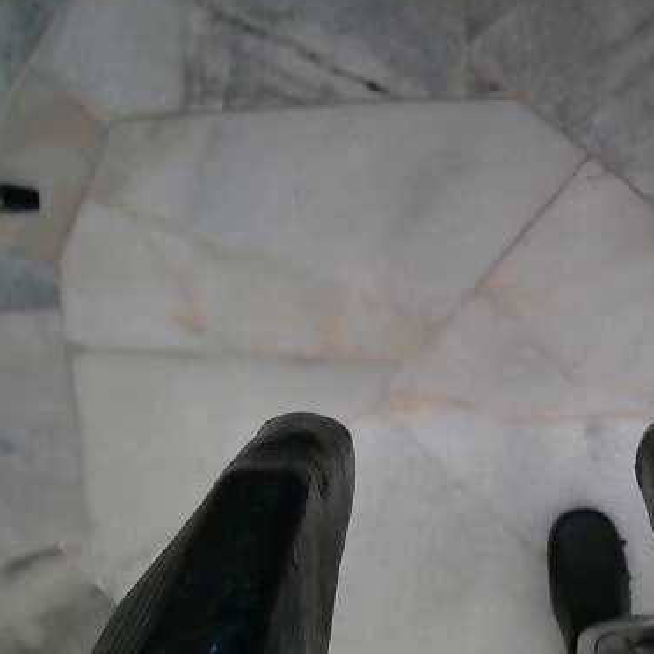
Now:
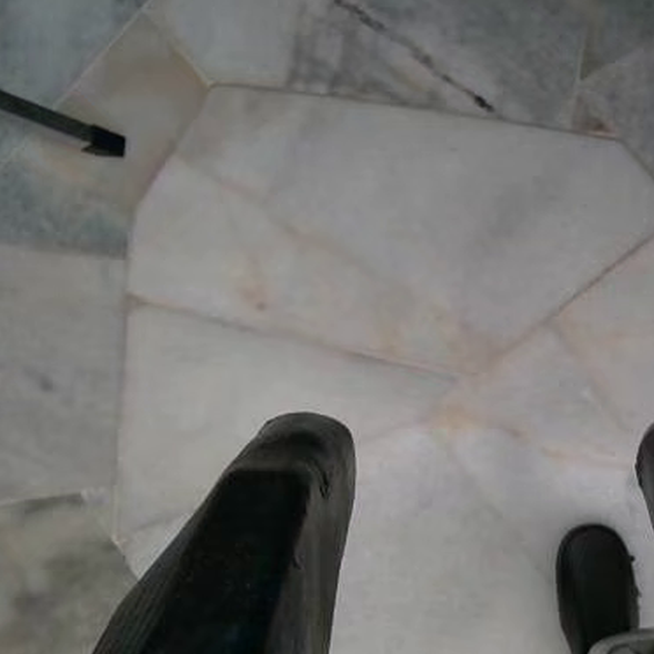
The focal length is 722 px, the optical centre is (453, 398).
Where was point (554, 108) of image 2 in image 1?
[446, 78]
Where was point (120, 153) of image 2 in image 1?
[35, 206]
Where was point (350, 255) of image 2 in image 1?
[275, 262]
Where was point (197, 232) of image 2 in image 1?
[124, 269]
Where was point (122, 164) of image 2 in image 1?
[38, 217]
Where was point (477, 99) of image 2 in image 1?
[369, 84]
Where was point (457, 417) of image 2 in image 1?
[408, 400]
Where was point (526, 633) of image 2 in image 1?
[514, 600]
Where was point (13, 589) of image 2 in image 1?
[11, 650]
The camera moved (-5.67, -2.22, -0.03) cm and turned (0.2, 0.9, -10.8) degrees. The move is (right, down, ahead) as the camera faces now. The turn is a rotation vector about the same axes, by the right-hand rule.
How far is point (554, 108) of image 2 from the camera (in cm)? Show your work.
In image 1: (446, 78)
Lens distortion: small
With the camera's turn undone = (446, 78) rotated by (-0.2, -0.9, 10.8) degrees = (494, 84)
Disparity in x = 494 - 554 = -60 px
Pixels from centre = 494 - 453 = 41 px
Depth = (focal length * move right - pixels from centre * move ahead) / disparity = (722 * (-5.67) - 41 * (-0.03)) / (-60) = (-4093.74 - (-1.23)) / (-60) = -4092.51 / (-60) = 68.2 cm
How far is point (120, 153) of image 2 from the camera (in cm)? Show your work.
In image 1: (35, 206)
Lens distortion: small
With the camera's turn undone = (35, 206) rotated by (-0.2, -0.9, 10.8) degrees = (64, 130)
Disparity in x = 64 - 120 = -56 px
Pixels from centre = 64 - 453 = -389 px
Depth = (focal length * move right - pixels from centre * move ahead) / disparity = (722 * (-5.67) - (-389) * (-0.03)) / (-56) = (-4093.74 - 11.67) / (-56) = -4105.41 / (-56) = 73.3 cm
